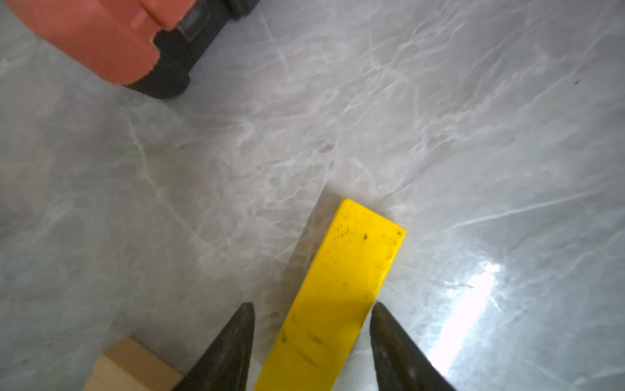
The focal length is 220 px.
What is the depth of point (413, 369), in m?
0.061
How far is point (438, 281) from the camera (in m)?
0.103
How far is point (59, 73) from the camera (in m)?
0.131
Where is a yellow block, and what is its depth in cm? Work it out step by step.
Location: (361, 243)
Edge pixels: (298, 293), (362, 323)
Apparent size = sqrt((362 - 298)^2 + (323 - 293)^2) = 71 px
Real size ≈ 2.9 cm
Distance = focal length * real size / apparent size = 220 * 2.9 / 71 = 9.0 cm
